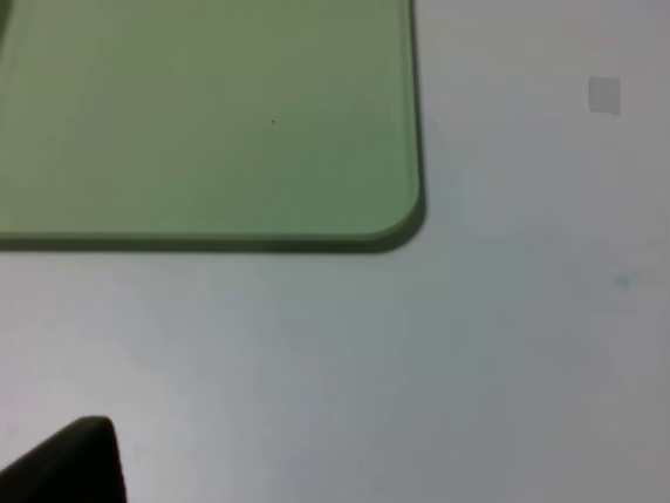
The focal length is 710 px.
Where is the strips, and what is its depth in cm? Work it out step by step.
Location: (606, 95)
Opposite edges: (589, 96), (620, 96)
Apparent span = 620 - 589 = 31 px
Real span ≈ 2.0 cm
Depth = focal length · real span / apparent span = 710 · 2.0 / 31 = 45.8 cm
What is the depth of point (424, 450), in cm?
35.3
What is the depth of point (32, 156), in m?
0.419
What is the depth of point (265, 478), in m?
0.343
